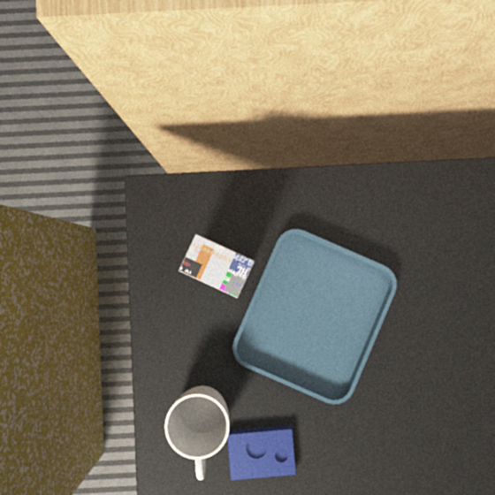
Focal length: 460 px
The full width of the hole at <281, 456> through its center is 0.02 meters.
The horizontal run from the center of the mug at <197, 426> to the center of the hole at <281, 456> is 0.13 meters.
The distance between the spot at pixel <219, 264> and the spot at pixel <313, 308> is 0.18 meters.
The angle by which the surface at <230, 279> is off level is 0 degrees.
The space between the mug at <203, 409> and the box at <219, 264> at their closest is 0.14 meters.
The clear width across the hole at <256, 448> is 0.03 meters.
